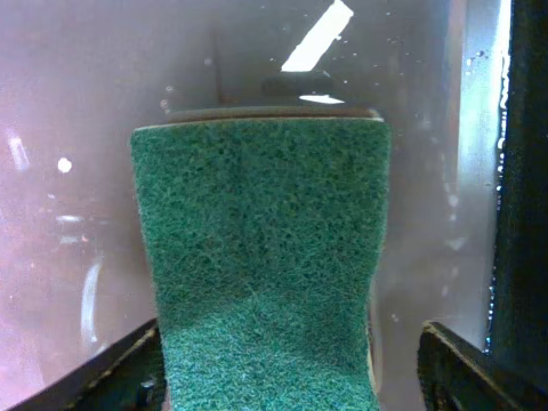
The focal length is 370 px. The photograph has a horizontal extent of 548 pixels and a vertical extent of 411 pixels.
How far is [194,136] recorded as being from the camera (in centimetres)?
7.3

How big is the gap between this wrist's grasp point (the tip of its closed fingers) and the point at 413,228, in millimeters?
49

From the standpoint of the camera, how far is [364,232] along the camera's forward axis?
0.077 meters

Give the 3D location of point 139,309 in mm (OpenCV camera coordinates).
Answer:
(-41, 32, 117)

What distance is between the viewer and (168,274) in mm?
79

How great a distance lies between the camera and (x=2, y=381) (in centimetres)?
12.2

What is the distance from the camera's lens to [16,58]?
0.100m

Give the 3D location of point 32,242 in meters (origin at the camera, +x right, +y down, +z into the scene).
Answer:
(-0.071, 0.011, 0.112)

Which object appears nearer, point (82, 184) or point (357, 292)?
point (357, 292)

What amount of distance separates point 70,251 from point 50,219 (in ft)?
0.035

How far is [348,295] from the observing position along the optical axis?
80mm

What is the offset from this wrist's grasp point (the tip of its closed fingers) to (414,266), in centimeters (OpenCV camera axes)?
(3.9, -1.6, 1.8)

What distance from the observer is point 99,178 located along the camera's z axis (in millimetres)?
107

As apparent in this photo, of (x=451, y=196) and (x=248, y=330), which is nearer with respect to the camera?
(x=248, y=330)

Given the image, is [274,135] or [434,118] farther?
[434,118]

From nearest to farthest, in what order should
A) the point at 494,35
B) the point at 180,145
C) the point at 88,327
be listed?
the point at 180,145 → the point at 494,35 → the point at 88,327

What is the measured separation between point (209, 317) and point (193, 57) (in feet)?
0.219

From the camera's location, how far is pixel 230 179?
74 millimetres

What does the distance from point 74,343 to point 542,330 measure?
138mm

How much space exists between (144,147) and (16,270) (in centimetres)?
7.2

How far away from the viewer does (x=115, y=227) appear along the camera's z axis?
0.111 meters

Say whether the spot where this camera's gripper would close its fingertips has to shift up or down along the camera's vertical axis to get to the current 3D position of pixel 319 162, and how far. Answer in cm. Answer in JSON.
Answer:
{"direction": "up", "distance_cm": 4.3}

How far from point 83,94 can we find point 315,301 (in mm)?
82

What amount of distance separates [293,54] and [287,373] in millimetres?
80

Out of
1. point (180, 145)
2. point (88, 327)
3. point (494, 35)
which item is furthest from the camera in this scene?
point (88, 327)

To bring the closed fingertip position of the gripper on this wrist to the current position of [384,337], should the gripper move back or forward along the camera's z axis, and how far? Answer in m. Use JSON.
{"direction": "forward", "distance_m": 0.024}

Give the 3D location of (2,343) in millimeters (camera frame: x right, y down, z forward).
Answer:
(-84, 43, 119)
